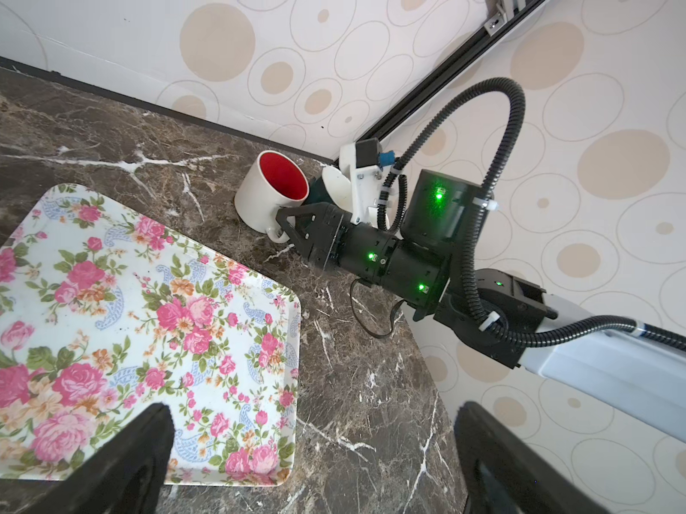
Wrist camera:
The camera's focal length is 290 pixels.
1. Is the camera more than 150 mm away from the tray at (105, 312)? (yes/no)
yes
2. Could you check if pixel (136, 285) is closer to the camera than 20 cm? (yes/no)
no
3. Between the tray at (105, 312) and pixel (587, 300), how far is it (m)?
Roughly 0.721 m.
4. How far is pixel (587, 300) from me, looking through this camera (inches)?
Roughly 22.1 in from the viewpoint.
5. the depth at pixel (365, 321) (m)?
Around 0.543 m.
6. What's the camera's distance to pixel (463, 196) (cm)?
Looks like 26.3 cm.
